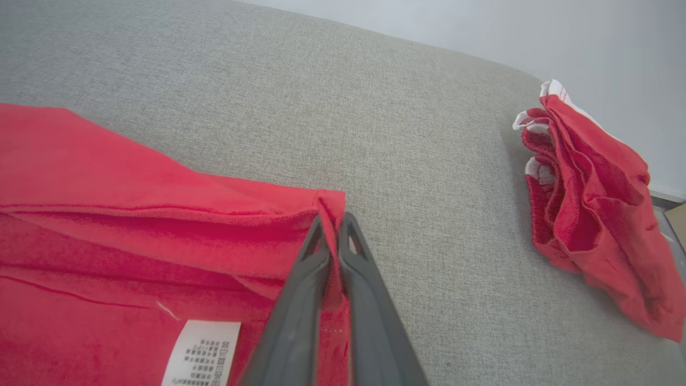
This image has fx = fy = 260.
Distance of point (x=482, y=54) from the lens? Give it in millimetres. Maybe 466 millimetres.
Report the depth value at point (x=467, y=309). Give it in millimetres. It's roughly 166 millimetres from the lens.
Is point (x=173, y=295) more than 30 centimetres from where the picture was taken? No.
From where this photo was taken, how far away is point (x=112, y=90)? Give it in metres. Its depth is about 0.188 metres.
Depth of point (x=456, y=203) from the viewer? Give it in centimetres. Estimated at 20.0 centimetres.
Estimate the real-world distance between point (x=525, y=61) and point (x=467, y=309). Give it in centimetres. Approximately 51.9 centimetres.
